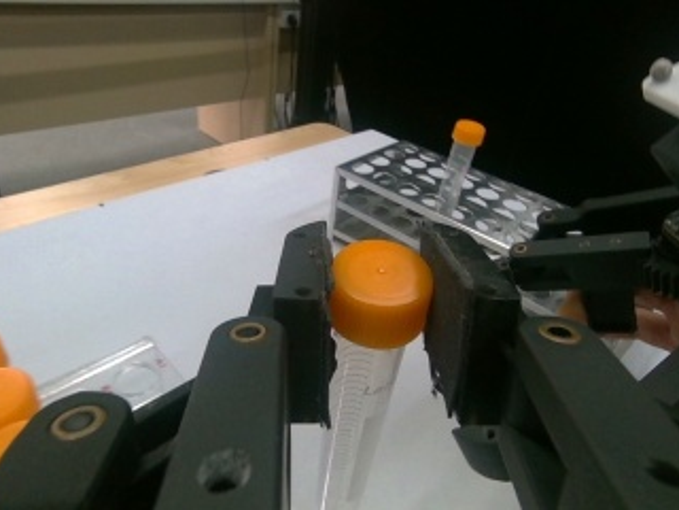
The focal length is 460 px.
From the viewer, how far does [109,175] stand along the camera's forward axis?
20.39 inches

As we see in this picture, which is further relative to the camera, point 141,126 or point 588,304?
point 141,126

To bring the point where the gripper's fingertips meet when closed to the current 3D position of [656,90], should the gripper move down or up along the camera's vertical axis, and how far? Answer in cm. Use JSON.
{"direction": "up", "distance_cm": 4.9}

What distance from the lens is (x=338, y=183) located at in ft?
1.30

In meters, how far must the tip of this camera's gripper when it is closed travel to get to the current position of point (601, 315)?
0.13

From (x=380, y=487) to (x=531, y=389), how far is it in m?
0.20

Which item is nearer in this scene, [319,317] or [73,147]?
[319,317]

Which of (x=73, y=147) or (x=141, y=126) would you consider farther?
(x=141, y=126)

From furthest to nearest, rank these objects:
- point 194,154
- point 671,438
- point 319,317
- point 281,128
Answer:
point 281,128 > point 194,154 > point 319,317 > point 671,438

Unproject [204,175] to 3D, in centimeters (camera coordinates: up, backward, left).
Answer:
(9.5, -54.4, 16.1)

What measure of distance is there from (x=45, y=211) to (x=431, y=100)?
3.599ft

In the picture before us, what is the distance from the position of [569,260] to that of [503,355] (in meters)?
0.12

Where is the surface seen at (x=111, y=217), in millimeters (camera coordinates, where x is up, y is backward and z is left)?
(34, -415, 209)

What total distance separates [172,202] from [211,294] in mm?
145

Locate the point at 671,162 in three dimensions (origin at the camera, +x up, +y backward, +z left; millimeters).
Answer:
(28, -142, -101)

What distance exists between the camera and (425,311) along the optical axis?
0.09 m

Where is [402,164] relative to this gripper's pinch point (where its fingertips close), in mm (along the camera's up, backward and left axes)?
(82, -297, -48)

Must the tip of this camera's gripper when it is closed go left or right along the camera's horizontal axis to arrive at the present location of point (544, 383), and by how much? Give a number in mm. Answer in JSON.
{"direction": "right", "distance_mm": 21}

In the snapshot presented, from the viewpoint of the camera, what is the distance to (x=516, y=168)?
3.795ft

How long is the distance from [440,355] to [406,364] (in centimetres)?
23.3

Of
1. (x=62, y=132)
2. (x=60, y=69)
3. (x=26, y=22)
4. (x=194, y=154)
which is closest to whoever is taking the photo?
(x=194, y=154)

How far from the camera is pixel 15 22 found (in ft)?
3.98

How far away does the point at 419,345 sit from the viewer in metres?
0.33

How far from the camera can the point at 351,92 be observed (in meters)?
1.57

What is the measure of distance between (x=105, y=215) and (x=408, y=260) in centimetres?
39.4

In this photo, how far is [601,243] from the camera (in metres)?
0.17

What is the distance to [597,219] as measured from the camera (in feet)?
0.65
